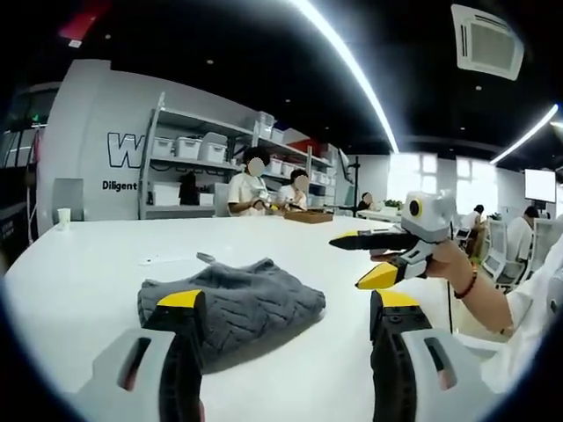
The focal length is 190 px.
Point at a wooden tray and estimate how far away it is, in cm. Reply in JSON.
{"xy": [311, 217], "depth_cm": 128.2}
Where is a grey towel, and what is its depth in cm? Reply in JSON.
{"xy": [257, 301], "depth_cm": 20.7}
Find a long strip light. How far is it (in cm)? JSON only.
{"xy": [354, 69], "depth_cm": 165.7}
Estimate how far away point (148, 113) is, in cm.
181.3
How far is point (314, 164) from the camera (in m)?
4.58
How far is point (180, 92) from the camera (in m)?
2.11
